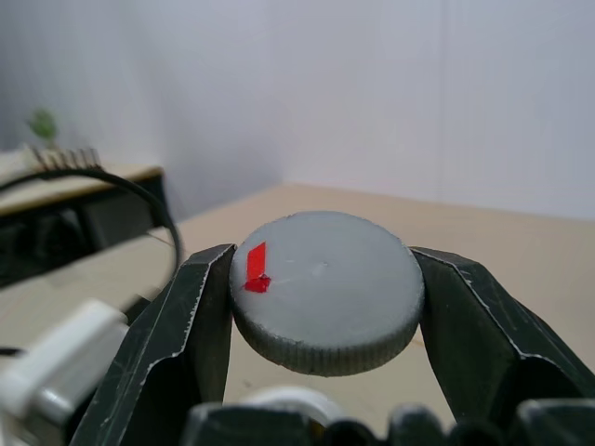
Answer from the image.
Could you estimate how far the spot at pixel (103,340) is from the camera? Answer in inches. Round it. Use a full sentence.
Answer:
The distance between the lens and the spot at pixel (103,340) is 5 inches.
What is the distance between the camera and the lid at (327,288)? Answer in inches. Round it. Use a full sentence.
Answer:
The z-distance from the camera to the lid at (327,288) is 3 inches.
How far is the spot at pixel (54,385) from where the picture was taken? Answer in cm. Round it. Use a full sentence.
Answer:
Along the camera's viewing axis, the spot at pixel (54,385) is 11 centimetres out.
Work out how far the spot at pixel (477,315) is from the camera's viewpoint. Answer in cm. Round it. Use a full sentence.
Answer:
The spot at pixel (477,315) lies at roughly 7 centimetres from the camera.
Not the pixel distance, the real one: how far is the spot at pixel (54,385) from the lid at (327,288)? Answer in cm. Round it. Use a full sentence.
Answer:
distance from the spot at pixel (54,385) to the lid at (327,288) is roughly 10 centimetres
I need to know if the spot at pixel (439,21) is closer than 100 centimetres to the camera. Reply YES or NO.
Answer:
YES
